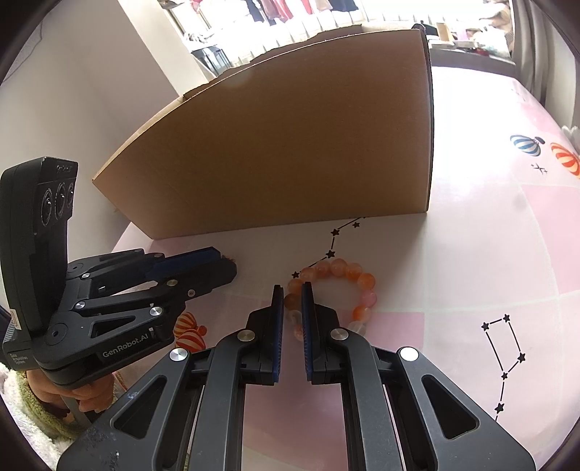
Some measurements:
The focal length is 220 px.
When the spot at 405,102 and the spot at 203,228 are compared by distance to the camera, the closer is the spot at 405,102.
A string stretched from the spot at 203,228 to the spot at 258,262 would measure eighty-three millimetres.
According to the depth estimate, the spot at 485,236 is one hundred twelve millimetres from the camera.
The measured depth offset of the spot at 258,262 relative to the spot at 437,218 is forty-one millimetres.
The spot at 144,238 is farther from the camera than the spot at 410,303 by one hundred seventy-eight millimetres.
